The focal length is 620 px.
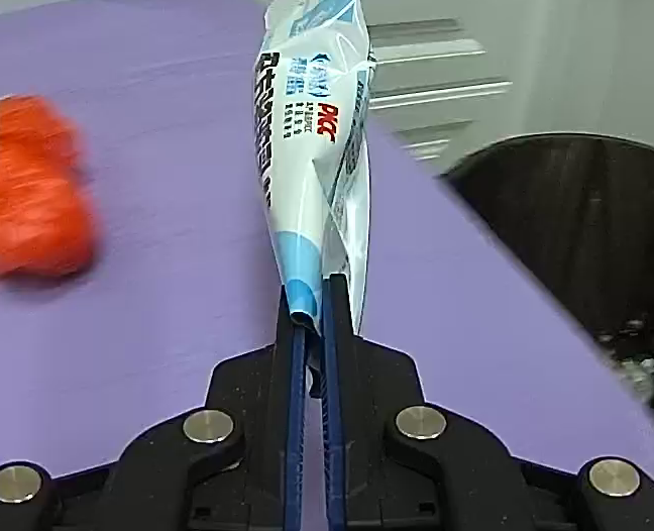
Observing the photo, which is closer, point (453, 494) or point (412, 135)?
point (453, 494)

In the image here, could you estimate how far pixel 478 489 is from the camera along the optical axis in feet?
0.238

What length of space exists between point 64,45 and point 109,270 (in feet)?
0.724

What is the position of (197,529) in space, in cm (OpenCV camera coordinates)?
(-1.6, 3.4, 7.2)

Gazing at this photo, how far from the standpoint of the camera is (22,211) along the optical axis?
0.204m

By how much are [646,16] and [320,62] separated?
54.6 cm

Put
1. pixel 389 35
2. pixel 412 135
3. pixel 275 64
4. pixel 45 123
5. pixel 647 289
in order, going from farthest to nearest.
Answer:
1. pixel 412 135
2. pixel 389 35
3. pixel 647 289
4. pixel 45 123
5. pixel 275 64

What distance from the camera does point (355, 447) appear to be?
8.4cm

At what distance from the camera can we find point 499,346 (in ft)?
0.702

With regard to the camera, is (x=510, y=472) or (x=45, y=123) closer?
(x=510, y=472)

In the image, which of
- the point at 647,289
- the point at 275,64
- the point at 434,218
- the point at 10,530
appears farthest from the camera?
the point at 647,289

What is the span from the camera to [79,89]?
1.077 feet

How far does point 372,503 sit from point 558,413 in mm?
139

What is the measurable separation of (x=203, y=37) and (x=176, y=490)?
359mm

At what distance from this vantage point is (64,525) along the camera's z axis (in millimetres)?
72

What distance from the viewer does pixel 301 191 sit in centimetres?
13.2

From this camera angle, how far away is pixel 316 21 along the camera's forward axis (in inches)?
6.38

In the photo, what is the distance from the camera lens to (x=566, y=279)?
469 mm

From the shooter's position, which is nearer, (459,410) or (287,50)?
(287,50)

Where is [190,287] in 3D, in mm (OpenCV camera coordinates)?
(-51, 9, 229)

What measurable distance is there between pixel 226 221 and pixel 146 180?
0.158ft

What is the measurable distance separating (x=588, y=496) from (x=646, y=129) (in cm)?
62.7

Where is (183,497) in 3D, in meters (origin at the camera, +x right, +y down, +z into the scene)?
(-0.017, 0.029, 0.072)
